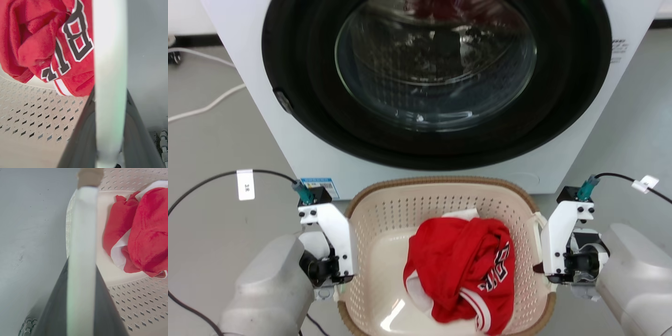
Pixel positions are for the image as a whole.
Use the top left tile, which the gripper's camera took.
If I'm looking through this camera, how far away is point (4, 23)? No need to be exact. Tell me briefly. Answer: 15 cm, roughly.
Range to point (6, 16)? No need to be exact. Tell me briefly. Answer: 15 cm or so.
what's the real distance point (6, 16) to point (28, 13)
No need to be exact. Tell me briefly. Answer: About 2 cm.
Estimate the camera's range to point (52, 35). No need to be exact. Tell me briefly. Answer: Estimated at 15 cm.
